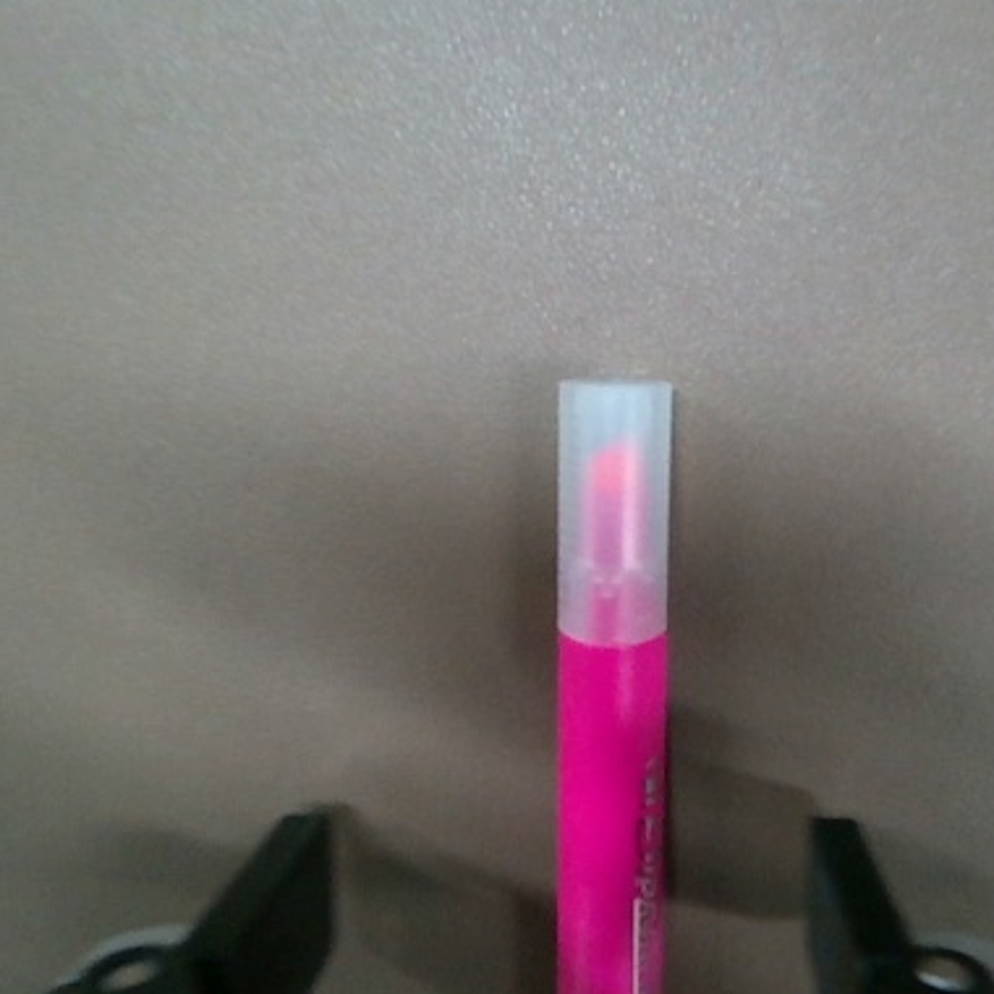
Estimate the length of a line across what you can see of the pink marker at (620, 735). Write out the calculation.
Actual span: about 1.5 cm
Edges: (561, 735), (666, 736)
Apparent span = sqrt((666 - 561)^2 + (736 - 735)^2) = 105 px
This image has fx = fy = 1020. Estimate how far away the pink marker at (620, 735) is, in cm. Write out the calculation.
Depth = focal length * actual span / apparent span = 1020 * 1.5 / 105 = 14.6 cm
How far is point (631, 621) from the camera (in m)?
0.14
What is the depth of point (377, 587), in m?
0.15
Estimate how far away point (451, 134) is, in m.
0.14
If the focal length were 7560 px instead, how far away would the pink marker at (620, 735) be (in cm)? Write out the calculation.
Depth = focal length * actual span / apparent span = 7560 * 1.5 / 105 = 108.0 cm
